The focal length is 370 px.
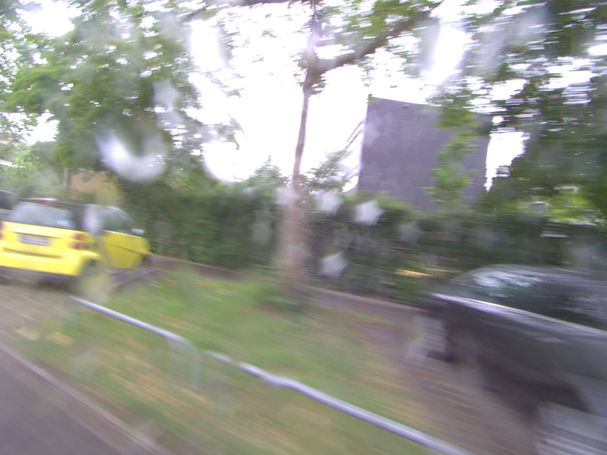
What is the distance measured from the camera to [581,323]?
2.86 meters

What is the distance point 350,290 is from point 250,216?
3.79 metres

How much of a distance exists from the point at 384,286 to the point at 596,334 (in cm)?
646

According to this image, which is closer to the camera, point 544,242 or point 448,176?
point 544,242

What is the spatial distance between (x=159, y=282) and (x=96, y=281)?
1476 millimetres

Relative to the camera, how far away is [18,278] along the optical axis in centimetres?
603

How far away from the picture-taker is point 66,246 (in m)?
6.05

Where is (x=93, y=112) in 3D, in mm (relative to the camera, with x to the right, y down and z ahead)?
(-6219, -3267, 11188)

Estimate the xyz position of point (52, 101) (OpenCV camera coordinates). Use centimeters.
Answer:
(-806, -387, 1214)

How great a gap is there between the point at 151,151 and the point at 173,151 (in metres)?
0.96

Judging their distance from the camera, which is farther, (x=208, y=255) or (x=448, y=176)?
(x=448, y=176)

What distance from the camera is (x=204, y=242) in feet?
38.9

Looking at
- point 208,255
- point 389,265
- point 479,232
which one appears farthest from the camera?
point 208,255

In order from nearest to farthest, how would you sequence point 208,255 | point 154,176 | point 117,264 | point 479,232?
point 117,264 < point 479,232 < point 208,255 < point 154,176

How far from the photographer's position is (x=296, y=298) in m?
6.17

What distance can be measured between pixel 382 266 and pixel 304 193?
3.64 meters

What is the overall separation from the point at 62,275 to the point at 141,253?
7.10 ft

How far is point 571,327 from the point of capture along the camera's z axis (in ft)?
9.08

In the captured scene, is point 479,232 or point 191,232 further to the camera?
point 191,232

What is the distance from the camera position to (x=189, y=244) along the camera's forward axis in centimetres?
1243

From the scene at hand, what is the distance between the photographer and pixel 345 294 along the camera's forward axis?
9095 mm

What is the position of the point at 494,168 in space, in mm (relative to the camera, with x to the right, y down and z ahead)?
(5141, -1515, 10089)

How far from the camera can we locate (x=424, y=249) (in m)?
8.49
